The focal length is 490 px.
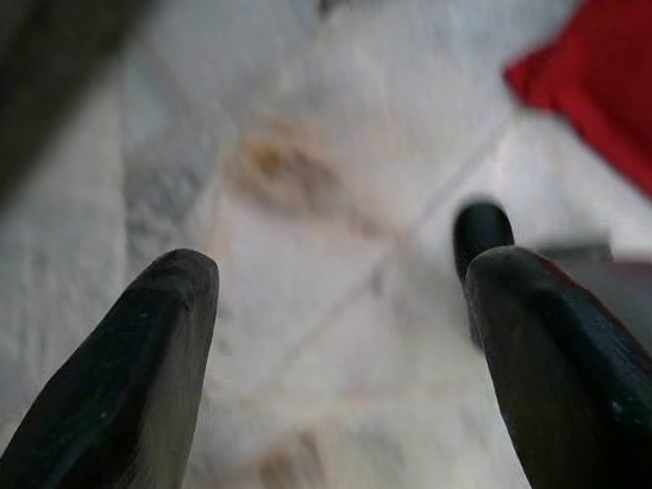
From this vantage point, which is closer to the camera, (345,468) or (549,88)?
(549,88)

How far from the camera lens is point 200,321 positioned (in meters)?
0.085

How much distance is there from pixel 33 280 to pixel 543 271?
2.724ft

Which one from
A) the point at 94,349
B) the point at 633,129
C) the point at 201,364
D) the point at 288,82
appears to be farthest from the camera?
the point at 288,82

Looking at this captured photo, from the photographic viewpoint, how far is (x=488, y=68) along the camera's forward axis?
608 millimetres

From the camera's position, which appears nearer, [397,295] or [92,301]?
[397,295]

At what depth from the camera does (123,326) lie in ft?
0.219

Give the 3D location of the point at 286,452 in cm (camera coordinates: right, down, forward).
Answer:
(-5.5, 28.6, 66.6)

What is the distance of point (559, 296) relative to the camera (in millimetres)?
74

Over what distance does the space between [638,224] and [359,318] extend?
0.354 m

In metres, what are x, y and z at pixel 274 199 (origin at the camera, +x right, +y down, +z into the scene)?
(-0.070, -0.061, 0.653)

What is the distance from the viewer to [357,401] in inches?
25.42

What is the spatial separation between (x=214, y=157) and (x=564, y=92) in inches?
17.46

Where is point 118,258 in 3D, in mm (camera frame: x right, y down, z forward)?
(-306, 21, 704)

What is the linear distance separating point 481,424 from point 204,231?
1.460 ft

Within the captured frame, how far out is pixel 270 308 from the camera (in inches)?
25.96

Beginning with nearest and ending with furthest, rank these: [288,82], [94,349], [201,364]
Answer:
[94,349] < [201,364] < [288,82]

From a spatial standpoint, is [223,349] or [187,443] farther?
[223,349]

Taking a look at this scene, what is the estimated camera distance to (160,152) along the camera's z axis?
0.681 meters

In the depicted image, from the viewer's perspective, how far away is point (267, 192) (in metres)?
0.655

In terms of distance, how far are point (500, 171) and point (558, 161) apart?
0.069 m

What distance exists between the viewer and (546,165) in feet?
1.970

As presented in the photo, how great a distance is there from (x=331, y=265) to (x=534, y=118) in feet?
1.026
